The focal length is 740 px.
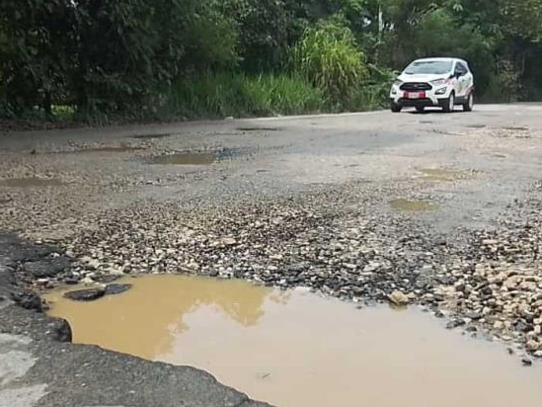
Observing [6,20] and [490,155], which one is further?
[6,20]

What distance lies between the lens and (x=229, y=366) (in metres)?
2.31

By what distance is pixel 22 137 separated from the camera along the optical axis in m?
8.58

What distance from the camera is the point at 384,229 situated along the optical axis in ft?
12.9

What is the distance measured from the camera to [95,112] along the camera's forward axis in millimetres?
10817

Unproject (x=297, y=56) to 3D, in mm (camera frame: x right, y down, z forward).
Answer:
(622, -3477, 18062)

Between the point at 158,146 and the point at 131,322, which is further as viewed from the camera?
the point at 158,146

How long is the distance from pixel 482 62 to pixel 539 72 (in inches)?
257

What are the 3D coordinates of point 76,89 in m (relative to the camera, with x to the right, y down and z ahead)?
(-2.82, -1.64, 10.75)

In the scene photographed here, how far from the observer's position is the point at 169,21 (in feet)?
38.3

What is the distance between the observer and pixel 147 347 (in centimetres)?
243

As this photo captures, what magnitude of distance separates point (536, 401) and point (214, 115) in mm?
11577

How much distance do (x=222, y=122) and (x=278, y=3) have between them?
6324mm

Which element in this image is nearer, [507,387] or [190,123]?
[507,387]

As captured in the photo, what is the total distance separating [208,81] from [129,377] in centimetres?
1189

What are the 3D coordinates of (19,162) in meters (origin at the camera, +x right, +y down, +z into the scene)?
(-2.22, -0.36, 6.46)

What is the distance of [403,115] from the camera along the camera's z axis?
1538 centimetres

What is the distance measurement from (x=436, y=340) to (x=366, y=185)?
2.99 meters

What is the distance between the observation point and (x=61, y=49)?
10.5 metres

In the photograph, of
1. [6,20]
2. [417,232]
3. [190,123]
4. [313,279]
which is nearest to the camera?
[313,279]

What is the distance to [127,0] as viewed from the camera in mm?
10772

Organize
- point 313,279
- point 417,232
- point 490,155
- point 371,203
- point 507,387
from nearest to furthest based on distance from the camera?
point 507,387 → point 313,279 → point 417,232 → point 371,203 → point 490,155

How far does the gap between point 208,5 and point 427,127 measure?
167 inches
